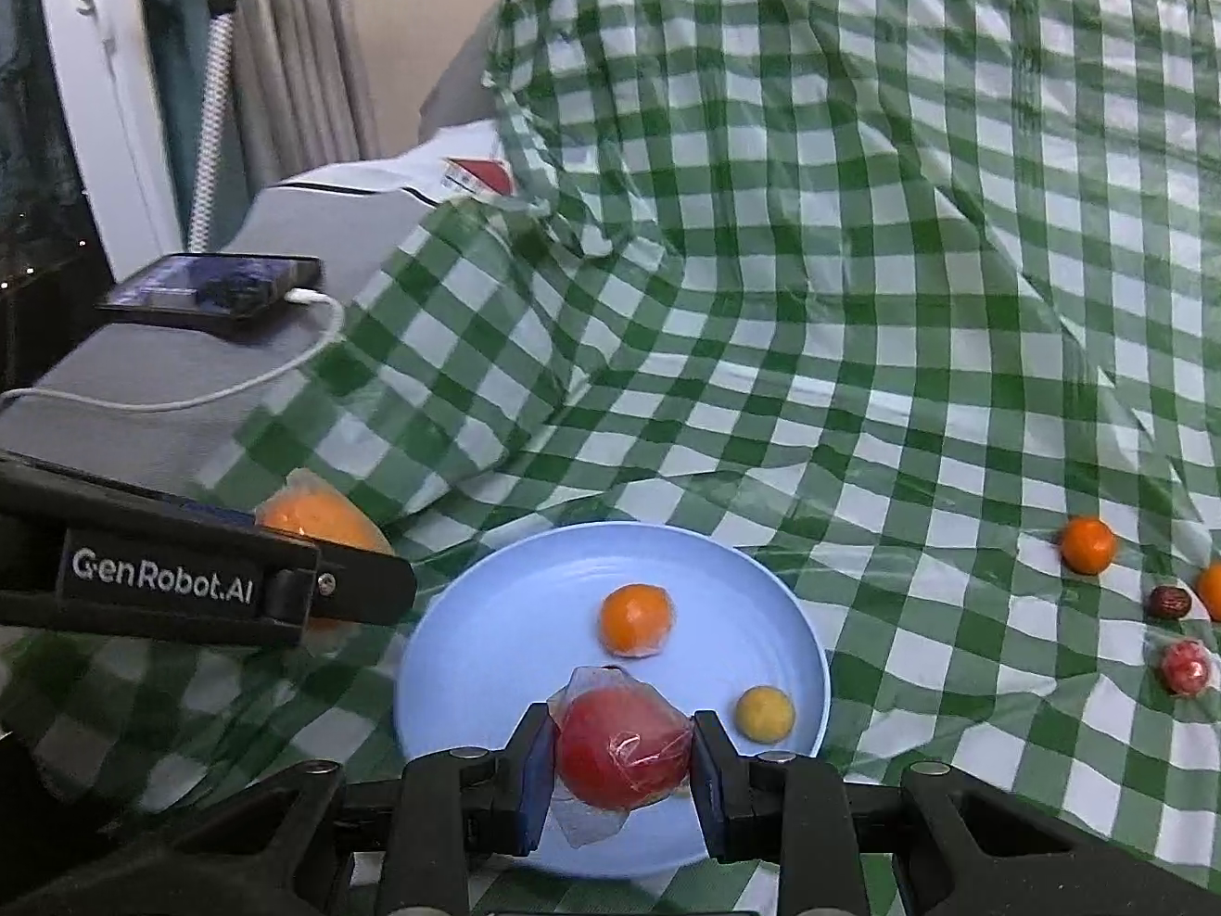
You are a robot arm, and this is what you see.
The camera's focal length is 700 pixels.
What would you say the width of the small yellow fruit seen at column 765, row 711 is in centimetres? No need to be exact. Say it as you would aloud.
three centimetres
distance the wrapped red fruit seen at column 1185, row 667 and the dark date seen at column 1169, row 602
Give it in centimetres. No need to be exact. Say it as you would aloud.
six centimetres
